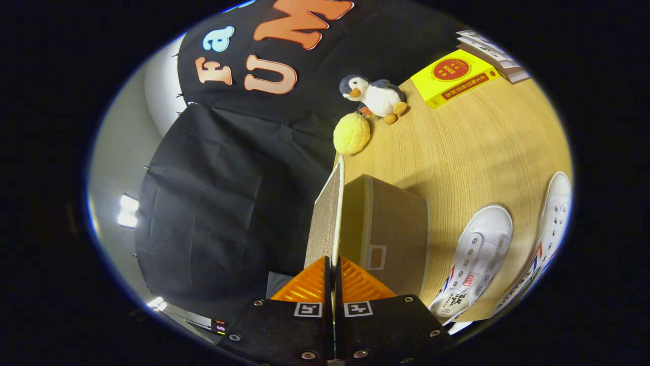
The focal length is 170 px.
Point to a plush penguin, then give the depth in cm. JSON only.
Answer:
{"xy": [376, 96], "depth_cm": 41.9}

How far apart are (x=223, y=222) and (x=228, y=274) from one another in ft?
1.361

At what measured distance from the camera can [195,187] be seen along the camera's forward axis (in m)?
0.838

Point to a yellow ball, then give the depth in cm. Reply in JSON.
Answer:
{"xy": [351, 133], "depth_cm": 53.5}

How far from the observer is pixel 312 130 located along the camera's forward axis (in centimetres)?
107.6

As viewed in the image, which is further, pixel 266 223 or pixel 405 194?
pixel 266 223

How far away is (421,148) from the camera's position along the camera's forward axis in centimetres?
34.8

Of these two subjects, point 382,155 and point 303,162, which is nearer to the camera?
point 382,155

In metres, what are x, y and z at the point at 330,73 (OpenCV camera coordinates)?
(0.000, -0.599, 0.578)

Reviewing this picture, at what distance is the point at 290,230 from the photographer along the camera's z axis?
105.3 centimetres

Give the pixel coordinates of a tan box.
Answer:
[391,229]

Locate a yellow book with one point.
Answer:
(452, 76)

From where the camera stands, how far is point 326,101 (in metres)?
0.807

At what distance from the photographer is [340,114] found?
35.50 inches

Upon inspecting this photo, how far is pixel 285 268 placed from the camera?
1.007 m

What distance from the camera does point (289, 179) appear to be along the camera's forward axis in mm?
1085

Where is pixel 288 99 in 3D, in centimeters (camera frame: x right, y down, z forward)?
(-24.5, -60.6, 82.6)

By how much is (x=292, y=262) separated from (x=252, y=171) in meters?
0.759

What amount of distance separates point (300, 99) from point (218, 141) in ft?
2.148

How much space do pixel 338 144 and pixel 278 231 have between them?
763 mm

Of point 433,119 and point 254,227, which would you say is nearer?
point 433,119
